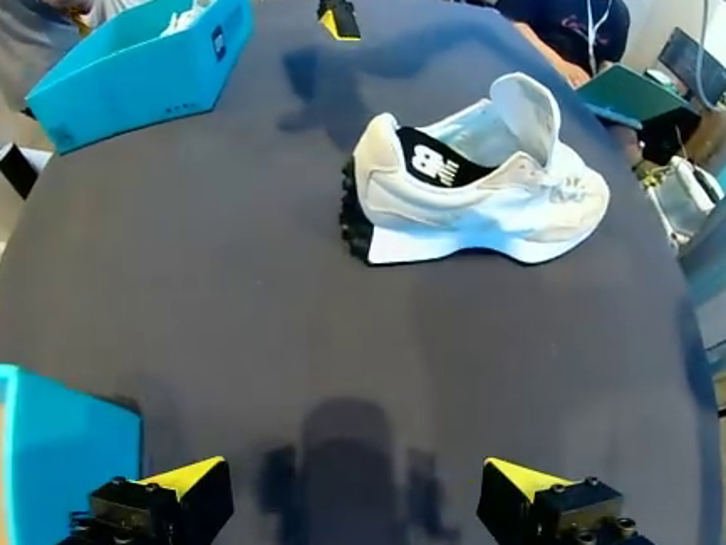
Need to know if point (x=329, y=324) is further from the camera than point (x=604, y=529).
yes
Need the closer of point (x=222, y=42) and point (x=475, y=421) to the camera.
point (x=475, y=421)
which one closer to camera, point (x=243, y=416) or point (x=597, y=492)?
point (x=597, y=492)
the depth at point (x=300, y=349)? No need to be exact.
27 cm
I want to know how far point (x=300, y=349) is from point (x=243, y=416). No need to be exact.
7 cm
